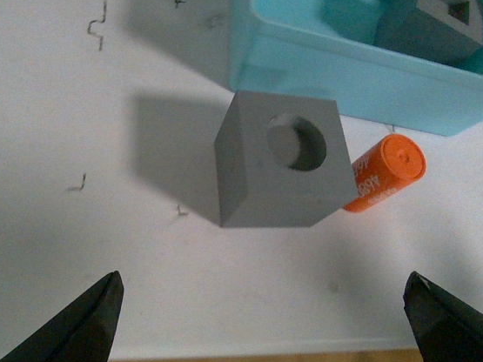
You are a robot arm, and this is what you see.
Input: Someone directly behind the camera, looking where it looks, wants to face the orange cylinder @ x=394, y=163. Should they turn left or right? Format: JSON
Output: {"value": "right"}
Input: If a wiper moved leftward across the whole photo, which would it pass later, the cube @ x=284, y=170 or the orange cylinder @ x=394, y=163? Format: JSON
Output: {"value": "the cube"}
